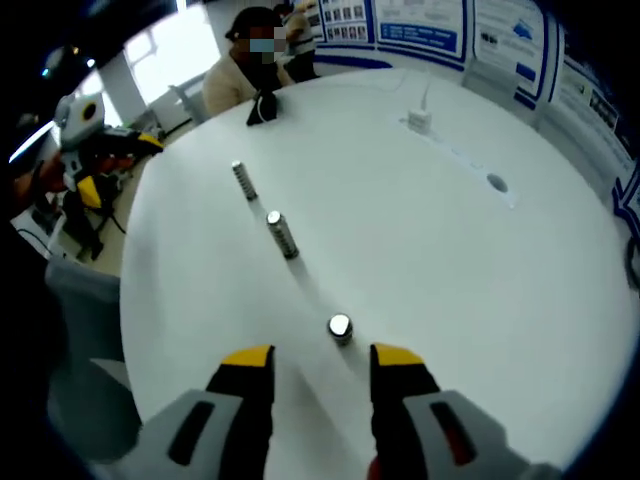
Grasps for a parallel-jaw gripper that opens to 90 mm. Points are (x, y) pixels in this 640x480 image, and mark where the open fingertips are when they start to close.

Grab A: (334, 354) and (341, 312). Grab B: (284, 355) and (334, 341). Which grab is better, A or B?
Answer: A

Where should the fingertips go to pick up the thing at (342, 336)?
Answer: [[317, 341], [367, 324]]

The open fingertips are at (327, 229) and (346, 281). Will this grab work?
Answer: No

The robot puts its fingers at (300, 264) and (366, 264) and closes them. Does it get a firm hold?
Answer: No

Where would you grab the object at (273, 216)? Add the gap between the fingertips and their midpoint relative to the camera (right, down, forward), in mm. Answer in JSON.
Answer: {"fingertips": [[258, 237], [313, 236]], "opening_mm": 53, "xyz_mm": [-35, -10, 186]}

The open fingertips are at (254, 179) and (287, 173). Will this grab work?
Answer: No

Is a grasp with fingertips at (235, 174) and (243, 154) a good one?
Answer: No

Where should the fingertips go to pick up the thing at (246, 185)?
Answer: [[240, 196], [250, 170]]

